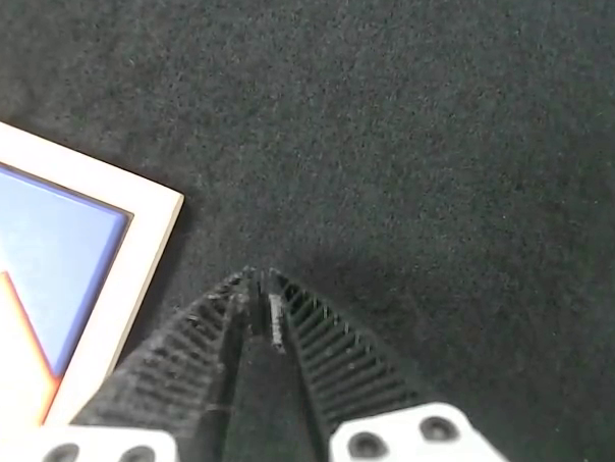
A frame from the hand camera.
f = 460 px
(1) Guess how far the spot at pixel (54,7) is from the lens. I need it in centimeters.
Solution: 13.9 centimeters
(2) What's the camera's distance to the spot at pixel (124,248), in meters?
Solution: 0.133 meters
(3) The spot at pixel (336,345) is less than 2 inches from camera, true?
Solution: no
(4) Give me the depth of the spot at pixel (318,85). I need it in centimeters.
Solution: 14.7 centimeters
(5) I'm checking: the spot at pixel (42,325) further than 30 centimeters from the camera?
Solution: no
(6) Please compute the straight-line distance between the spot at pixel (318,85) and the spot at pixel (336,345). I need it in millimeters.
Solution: 85 millimeters
